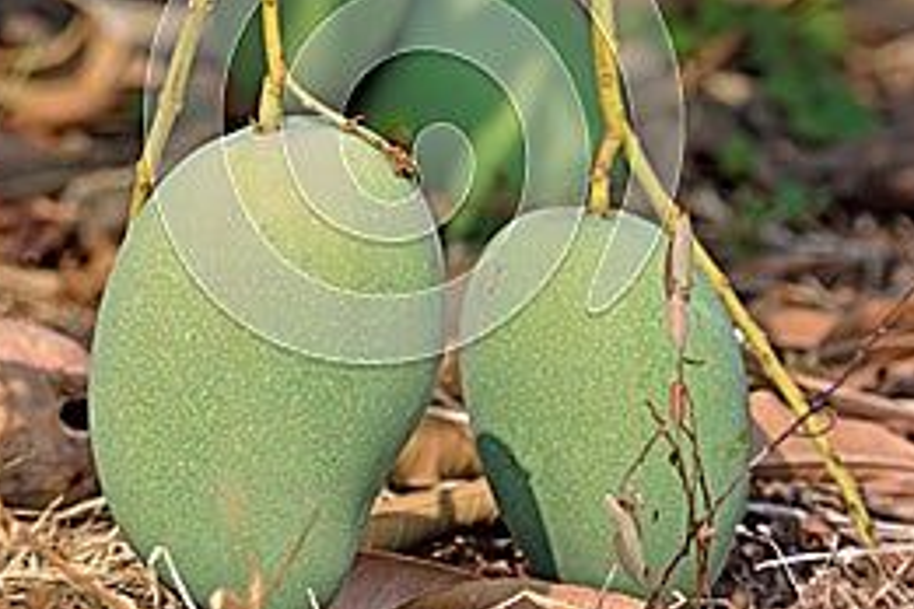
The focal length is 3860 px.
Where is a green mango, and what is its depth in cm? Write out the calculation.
Pixel: (264, 362)
Edge pixels: (211, 603), (316, 120)
Apparent span = sqrt((316 - 211)^2 + (603 - 120)^2) = 494 px
Physical span: about 10.7 cm
Distance from the camera = focal length * physical span / apparent span = 3860 * 10.7 / 494 = 83.6 cm
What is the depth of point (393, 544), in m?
0.929
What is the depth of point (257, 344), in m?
0.826
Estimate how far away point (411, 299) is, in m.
0.833
